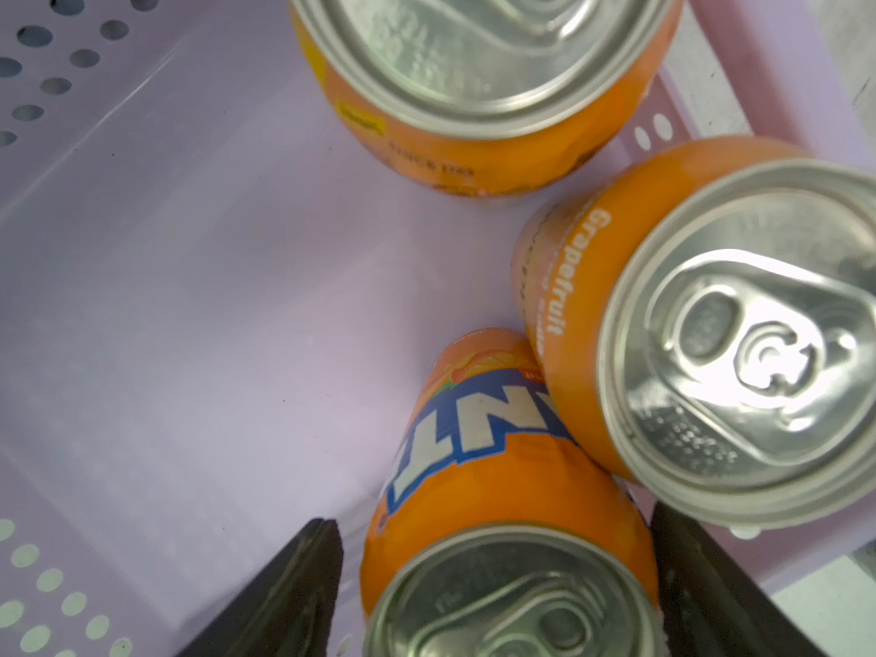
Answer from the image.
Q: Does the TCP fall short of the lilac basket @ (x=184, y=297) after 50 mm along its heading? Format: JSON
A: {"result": true}
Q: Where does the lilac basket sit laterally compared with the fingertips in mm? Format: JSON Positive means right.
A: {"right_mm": -122}
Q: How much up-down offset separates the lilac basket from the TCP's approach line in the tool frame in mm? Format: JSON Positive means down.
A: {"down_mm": -17}
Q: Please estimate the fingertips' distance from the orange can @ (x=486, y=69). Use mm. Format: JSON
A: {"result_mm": 92}
